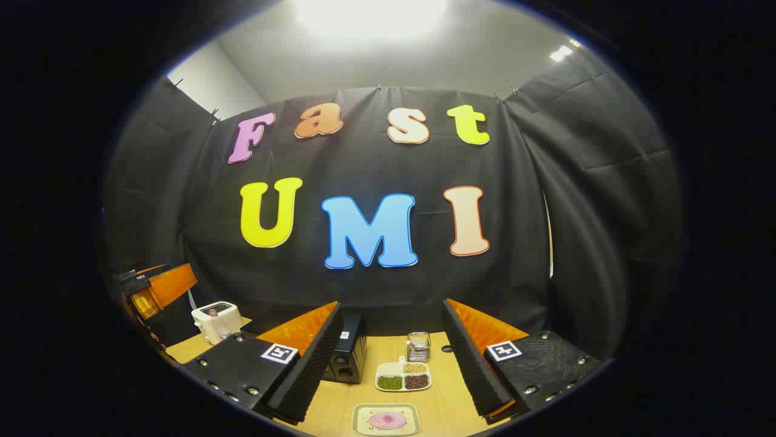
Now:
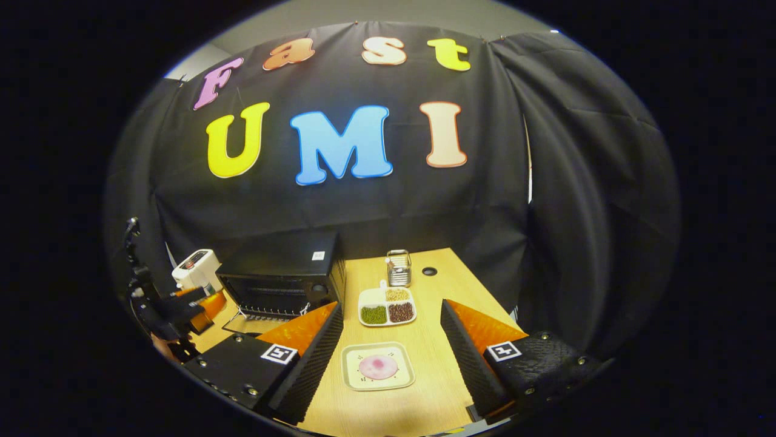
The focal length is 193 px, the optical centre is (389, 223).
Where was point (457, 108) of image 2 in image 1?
[479, 191]
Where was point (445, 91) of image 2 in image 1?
[467, 171]
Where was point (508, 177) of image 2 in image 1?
[530, 255]
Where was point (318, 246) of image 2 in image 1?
[343, 325]
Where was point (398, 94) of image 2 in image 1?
[422, 178]
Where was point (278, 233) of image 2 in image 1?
[304, 306]
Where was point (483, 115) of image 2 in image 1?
[504, 195]
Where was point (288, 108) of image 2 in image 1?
[319, 187]
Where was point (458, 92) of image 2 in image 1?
[479, 170]
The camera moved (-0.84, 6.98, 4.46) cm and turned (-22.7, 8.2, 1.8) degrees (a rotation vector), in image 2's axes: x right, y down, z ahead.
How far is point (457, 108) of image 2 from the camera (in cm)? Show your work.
In image 1: (479, 191)
Lens distortion: too large to triangulate
Depth by eye ≈ 52.3 cm
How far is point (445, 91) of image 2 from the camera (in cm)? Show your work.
In image 1: (467, 171)
Lens distortion: too large to triangulate
Depth by eye ≈ 49.7 cm
